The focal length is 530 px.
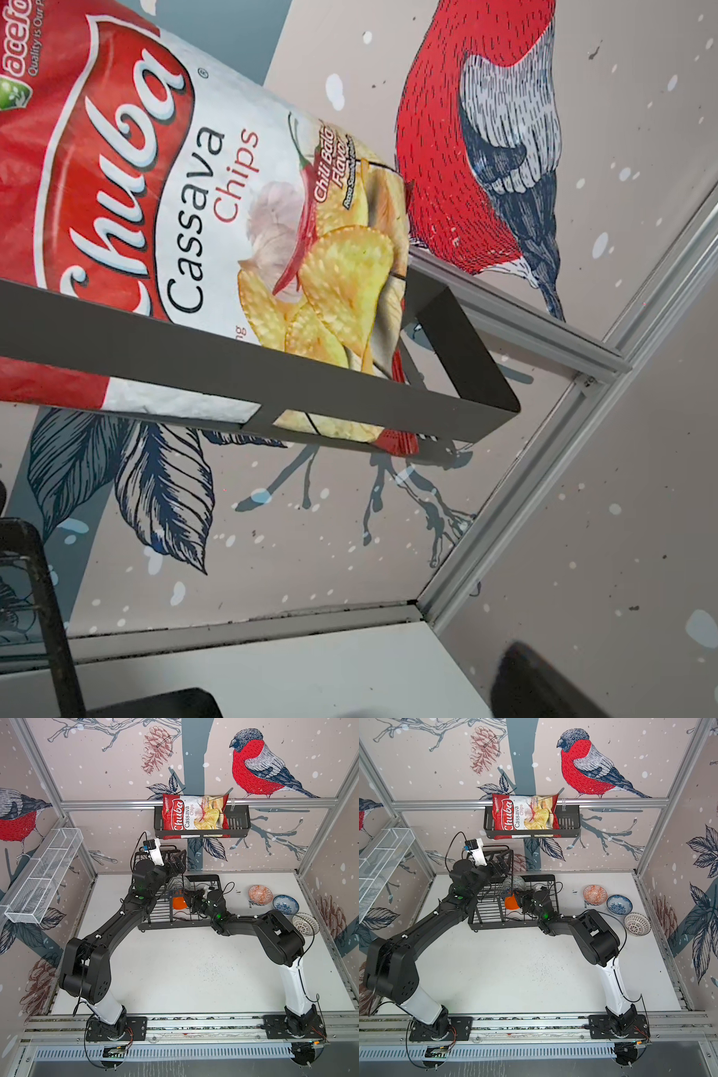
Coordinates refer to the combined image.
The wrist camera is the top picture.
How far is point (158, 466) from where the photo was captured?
1.480ft

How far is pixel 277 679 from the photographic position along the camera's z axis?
55.5 centimetres

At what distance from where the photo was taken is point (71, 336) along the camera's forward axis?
0.17m

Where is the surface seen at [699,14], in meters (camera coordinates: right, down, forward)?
(0.295, -0.292, 0.573)

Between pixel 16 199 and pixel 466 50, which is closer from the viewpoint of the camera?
pixel 16 199

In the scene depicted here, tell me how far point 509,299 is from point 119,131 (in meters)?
0.42

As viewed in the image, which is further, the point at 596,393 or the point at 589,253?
the point at 596,393

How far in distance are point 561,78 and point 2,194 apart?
1.584 ft

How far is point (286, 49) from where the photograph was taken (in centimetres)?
35.3

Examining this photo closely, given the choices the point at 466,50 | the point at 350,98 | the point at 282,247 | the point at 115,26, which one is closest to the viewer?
the point at 115,26

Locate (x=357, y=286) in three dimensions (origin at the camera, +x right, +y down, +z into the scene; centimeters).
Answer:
(-0.4, -3.9, 31.3)

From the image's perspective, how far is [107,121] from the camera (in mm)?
203

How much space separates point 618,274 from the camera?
71.3 centimetres

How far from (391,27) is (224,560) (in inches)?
19.40

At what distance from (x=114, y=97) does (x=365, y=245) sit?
15.3 cm

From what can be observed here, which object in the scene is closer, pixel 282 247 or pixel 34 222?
pixel 34 222

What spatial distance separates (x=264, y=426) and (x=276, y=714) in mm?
390

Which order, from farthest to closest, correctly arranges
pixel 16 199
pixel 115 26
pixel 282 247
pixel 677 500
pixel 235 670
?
pixel 677 500 → pixel 235 670 → pixel 282 247 → pixel 115 26 → pixel 16 199

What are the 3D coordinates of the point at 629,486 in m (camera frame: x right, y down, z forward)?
(0.315, 0.147, 0.746)

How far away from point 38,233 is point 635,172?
618mm

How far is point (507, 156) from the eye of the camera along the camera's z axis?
522 mm

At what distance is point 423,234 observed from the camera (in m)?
0.51

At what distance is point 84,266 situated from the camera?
0.19 m
